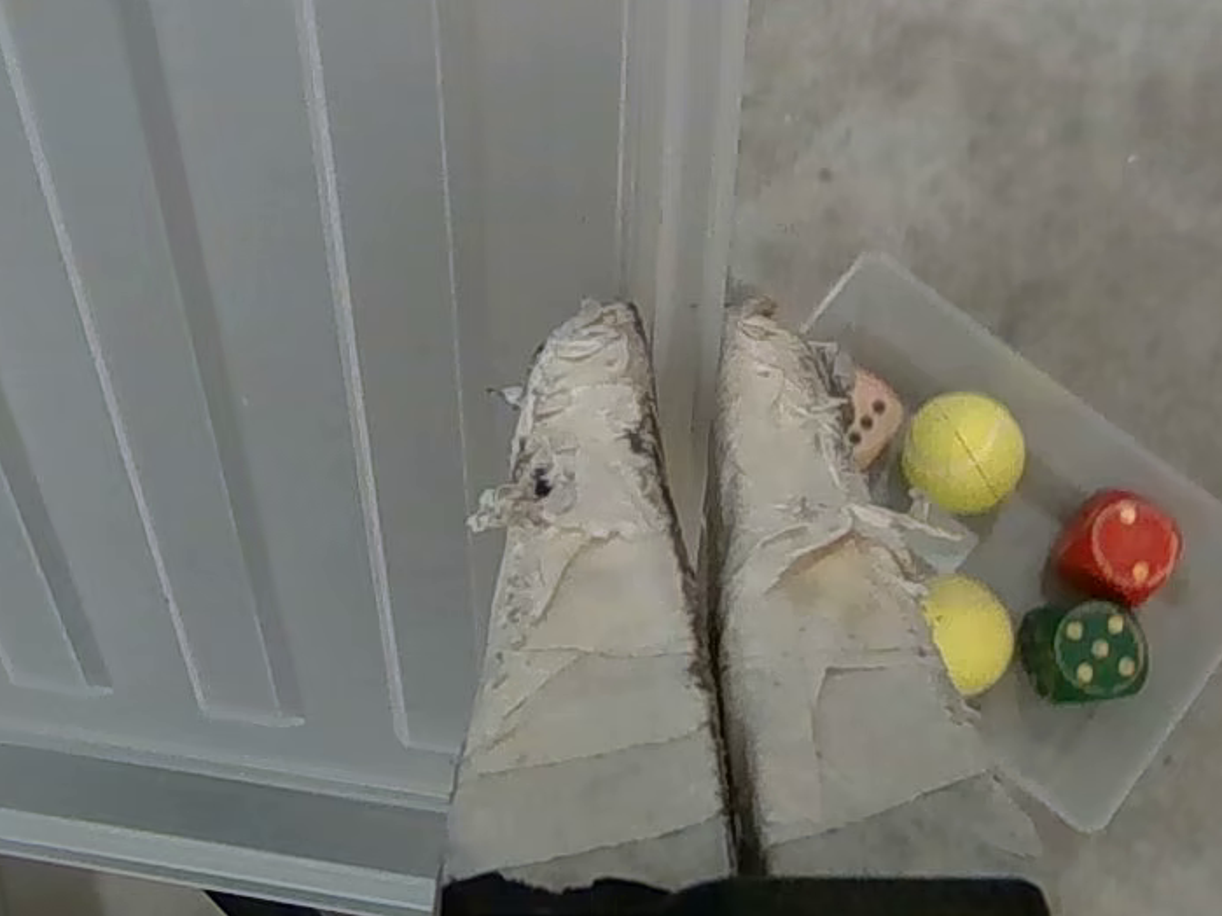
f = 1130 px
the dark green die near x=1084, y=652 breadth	2.4 in.
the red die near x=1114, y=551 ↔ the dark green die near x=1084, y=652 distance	2.2 in.
